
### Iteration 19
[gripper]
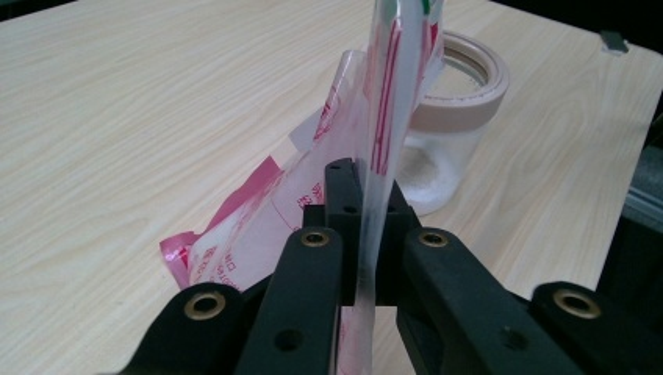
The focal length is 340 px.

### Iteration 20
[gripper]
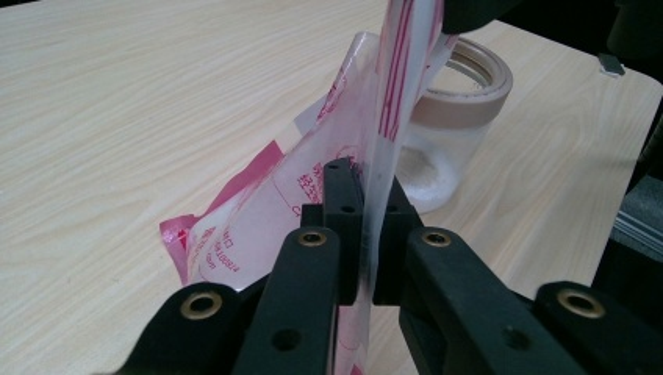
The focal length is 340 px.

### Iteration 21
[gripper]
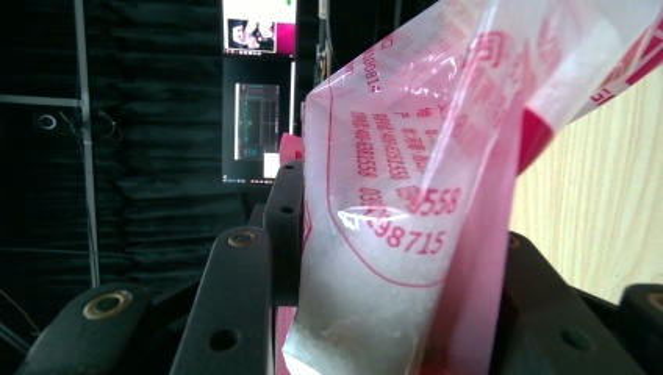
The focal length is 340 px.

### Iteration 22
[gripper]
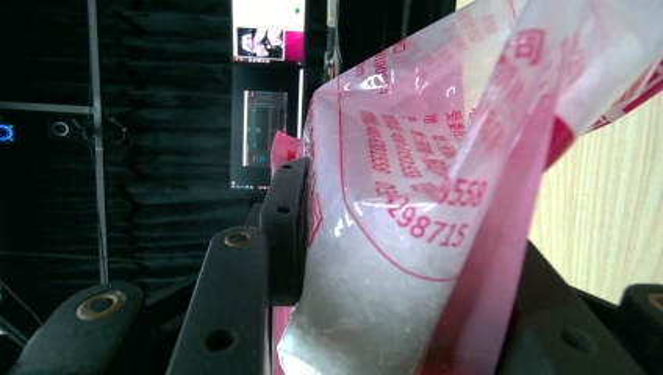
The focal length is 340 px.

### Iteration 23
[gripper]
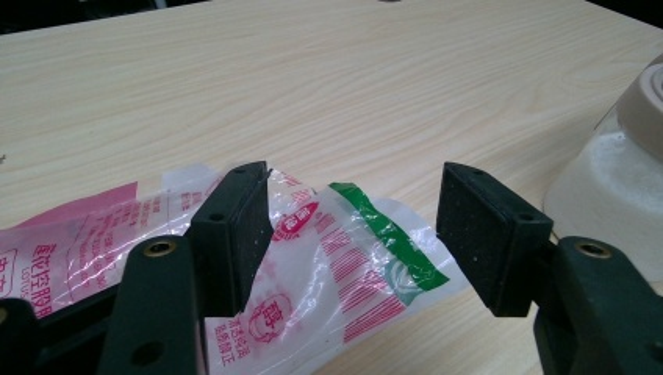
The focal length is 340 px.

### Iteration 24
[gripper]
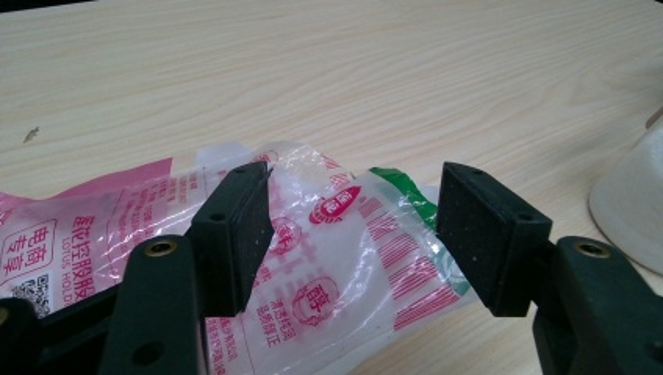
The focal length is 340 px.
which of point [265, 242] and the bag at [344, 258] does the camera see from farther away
The bag at [344, 258].
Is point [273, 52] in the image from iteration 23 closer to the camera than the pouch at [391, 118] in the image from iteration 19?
No.
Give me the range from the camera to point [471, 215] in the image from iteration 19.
Roughly 0.231 m.
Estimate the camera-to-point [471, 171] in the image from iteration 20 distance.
Roughly 0.266 m.
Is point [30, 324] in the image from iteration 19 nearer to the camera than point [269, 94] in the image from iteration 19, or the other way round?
Point [30, 324] in the image from iteration 19.
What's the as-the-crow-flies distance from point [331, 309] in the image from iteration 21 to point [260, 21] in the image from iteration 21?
Roughly 1.977 m.
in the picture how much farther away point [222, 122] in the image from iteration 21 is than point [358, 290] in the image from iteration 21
Roughly 1.836 m.
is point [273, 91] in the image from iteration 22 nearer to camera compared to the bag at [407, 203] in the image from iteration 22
No.
